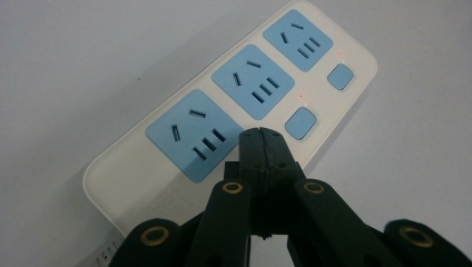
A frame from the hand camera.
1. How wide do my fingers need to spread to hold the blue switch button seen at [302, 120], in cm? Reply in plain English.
That'd be about 1.1 centimeters.
